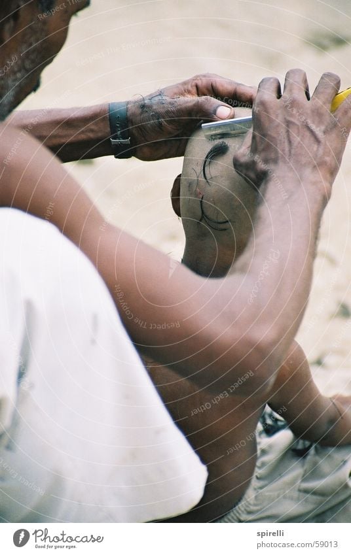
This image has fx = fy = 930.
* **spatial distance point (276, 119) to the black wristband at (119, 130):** 26 centimeters
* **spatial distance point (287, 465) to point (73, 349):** 34 centimeters
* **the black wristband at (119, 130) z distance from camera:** 105 centimeters
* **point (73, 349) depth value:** 84 centimeters
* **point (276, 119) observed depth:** 84 centimeters
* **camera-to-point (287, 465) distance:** 106 centimeters
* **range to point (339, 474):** 103 centimeters
